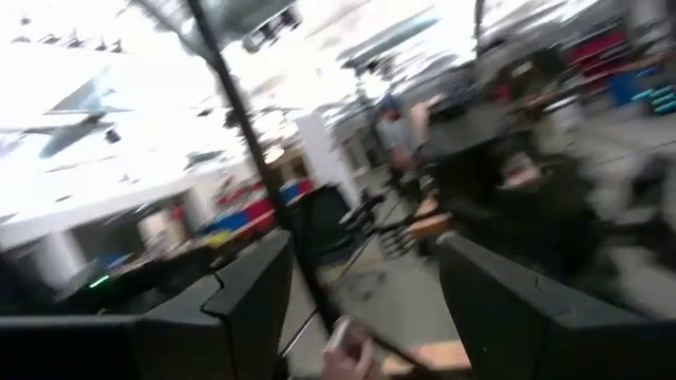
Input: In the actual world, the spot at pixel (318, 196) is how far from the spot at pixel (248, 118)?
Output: 289 cm
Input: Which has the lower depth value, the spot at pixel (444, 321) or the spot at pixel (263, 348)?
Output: the spot at pixel (263, 348)
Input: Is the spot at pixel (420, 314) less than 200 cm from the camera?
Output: no
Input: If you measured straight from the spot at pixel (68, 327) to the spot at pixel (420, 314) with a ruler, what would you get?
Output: 292 cm
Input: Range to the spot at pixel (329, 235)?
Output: 354 cm
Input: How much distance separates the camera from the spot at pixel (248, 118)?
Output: 74 cm
